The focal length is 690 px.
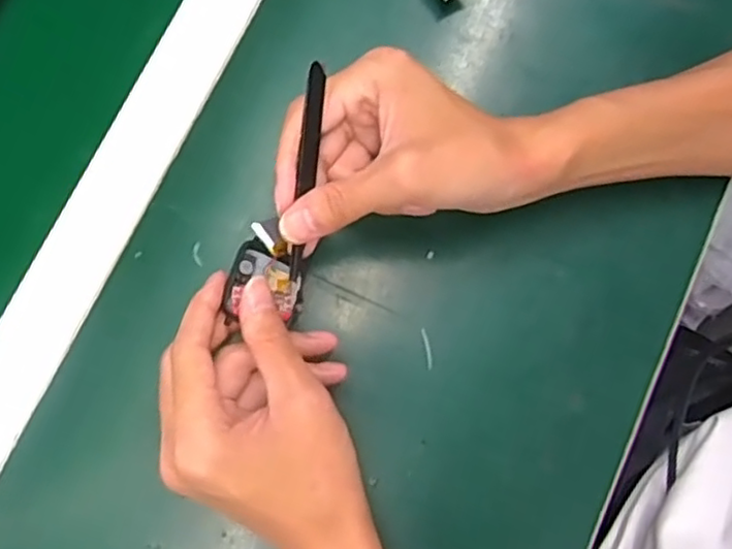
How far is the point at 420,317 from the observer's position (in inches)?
15.20

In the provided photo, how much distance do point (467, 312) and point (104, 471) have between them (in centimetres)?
21.4

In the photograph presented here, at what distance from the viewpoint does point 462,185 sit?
323mm

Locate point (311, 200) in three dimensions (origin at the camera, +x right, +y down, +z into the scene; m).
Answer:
(-0.026, -0.035, 0.326)

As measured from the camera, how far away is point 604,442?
0.380 meters

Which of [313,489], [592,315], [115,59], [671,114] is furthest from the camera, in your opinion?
[115,59]

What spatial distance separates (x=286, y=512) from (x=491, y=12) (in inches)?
12.20

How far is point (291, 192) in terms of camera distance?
0.331m

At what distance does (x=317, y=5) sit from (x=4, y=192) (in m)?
0.248

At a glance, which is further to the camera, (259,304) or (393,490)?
(393,490)

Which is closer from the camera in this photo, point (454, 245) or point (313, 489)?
point (313, 489)

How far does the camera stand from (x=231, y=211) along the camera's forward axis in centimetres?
39.0

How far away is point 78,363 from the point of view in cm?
36.7

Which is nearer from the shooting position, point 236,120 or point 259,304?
point 259,304

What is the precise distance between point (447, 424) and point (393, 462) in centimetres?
3.6

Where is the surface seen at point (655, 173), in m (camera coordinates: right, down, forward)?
(0.157, -0.055, 0.380)

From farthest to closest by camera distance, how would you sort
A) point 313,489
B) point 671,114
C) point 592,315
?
1. point 592,315
2. point 671,114
3. point 313,489

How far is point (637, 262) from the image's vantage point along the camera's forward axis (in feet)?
1.309

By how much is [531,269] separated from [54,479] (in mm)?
282

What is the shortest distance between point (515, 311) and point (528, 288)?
0.015 meters

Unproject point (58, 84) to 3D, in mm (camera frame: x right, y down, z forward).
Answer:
(-208, -129, 457)

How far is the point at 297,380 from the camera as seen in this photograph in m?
0.314

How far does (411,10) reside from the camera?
0.422m
